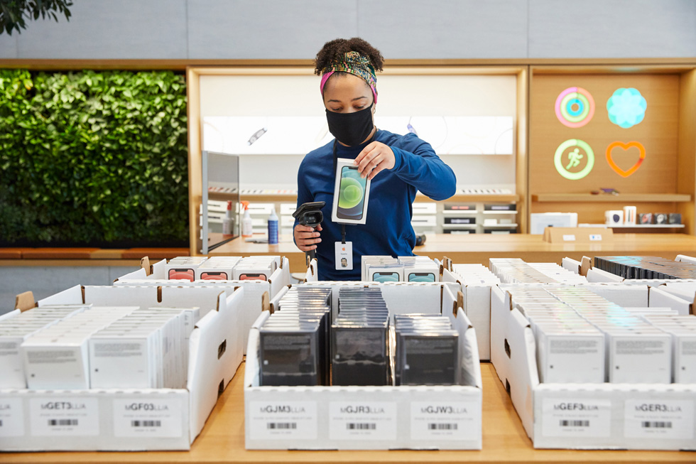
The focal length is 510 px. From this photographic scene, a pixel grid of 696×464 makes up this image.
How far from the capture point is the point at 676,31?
174 inches

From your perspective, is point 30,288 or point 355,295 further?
point 30,288

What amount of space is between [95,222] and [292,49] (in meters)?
2.55

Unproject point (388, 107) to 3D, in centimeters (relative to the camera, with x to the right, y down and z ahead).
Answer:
(38, -118, 488)

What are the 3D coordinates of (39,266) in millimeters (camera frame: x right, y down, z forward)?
(-2731, 302, 4551)

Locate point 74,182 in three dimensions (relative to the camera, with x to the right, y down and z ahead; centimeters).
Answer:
(-258, -47, 485)

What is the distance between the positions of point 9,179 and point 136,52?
1797 mm

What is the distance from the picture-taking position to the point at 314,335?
3.26 ft

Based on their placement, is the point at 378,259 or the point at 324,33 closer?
the point at 378,259

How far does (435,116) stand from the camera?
4.82 meters

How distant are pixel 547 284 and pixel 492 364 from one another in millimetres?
277

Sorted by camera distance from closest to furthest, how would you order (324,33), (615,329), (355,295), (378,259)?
(615,329), (355,295), (378,259), (324,33)

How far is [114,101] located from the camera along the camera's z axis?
4.75 m

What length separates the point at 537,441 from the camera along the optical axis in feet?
3.08

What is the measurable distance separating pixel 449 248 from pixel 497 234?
3.95ft

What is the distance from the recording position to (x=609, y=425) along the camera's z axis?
36.5 inches

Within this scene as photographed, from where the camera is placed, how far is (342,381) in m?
1.01

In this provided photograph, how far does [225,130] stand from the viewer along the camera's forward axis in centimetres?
480

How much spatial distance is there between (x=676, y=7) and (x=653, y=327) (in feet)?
15.0

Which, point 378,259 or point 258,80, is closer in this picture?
point 378,259

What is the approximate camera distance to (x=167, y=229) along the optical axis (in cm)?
504

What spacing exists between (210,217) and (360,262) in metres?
1.99

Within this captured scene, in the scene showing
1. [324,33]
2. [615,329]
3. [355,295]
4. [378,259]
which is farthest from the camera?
[324,33]
